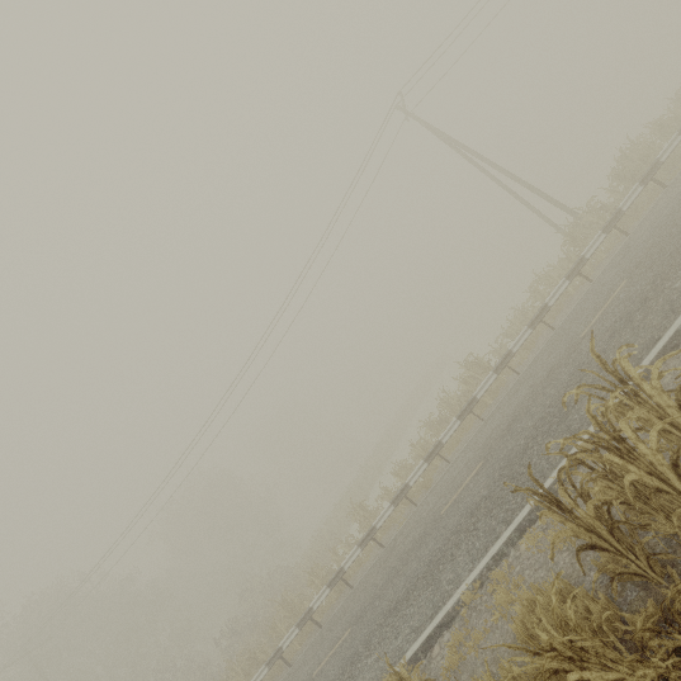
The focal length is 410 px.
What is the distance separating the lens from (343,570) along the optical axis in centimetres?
1477

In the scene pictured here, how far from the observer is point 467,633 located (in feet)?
20.0

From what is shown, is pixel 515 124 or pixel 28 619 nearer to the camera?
pixel 28 619

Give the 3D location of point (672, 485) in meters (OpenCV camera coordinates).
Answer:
(3.04, 1.33, 3.63)

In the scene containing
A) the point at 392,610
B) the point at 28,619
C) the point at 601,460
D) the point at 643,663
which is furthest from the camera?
the point at 28,619

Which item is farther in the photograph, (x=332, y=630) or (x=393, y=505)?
(x=393, y=505)

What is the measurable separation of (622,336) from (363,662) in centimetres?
878

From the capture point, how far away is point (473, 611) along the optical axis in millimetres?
6437

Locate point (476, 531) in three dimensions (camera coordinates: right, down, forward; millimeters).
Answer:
(2745, 3887, 7970)

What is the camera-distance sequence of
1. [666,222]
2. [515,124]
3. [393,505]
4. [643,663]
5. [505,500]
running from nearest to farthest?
[643,663] → [505,500] → [666,222] → [393,505] → [515,124]

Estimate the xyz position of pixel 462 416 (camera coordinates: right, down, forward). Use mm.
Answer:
(4390, 2784, 14430)

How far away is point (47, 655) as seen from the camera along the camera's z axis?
2906 centimetres

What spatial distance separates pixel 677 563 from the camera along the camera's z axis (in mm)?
3859

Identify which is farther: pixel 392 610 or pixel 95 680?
pixel 95 680

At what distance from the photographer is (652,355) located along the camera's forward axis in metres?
6.75

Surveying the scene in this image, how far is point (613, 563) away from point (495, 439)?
6663 millimetres

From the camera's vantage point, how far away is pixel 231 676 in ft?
55.8

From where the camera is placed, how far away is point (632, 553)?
3854 millimetres
